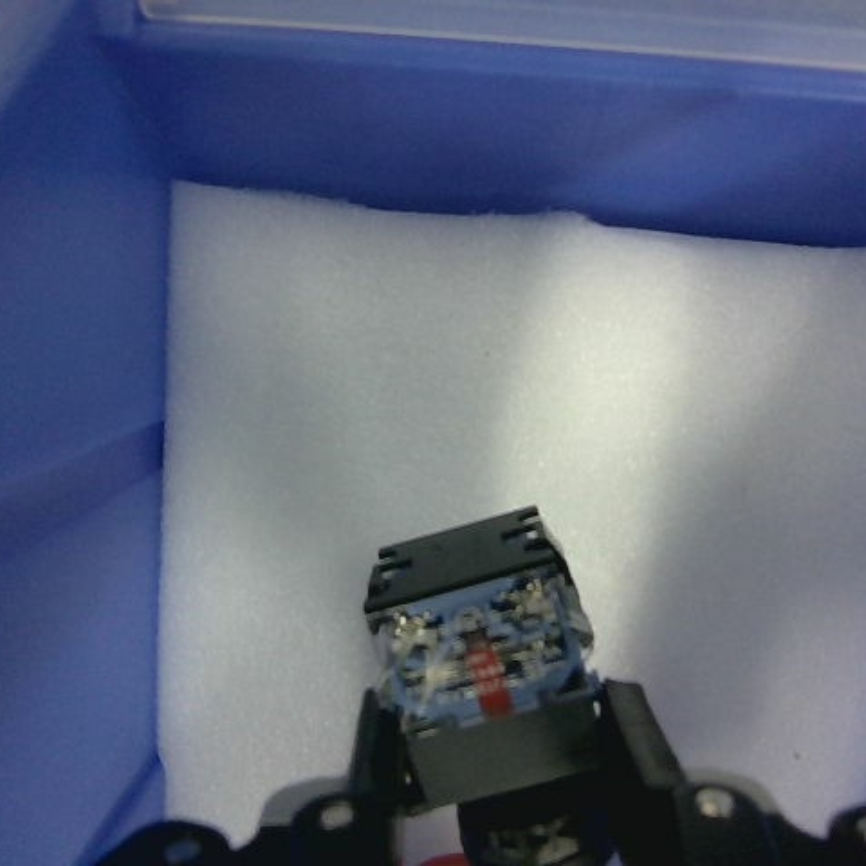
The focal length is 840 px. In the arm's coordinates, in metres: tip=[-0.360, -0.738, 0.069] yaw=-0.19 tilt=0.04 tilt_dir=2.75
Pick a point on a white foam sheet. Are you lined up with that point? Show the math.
White foam sheet: pixel (713, 414)
Where the gripper would land: (500, 734)
Error right in the image ≈ 0.049 m
Error up in the image ≈ 0.058 m
Image right, in the arm's axes = (cos(yaw), sin(yaw)) = (cos(-0.19), sin(-0.19)) = (0.982, -0.189)
Image up, in the arm's axes = (-sin(yaw), cos(yaw)) = (0.189, 0.982)
Move = error right × image right + error up × image up = 0.049 × (0.982, -0.189) + 0.058 × (0.189, 0.982) = (0.059, 0.048) m
Target = tip + move = (-0.360, -0.738) + (0.059, 0.048) = (-0.301, -0.690) m
Distance to move = √(0.059² + 0.048²) = 0.076 m
Lined up (within 0.02 m)? 0.076 ≥ 0.02, so no
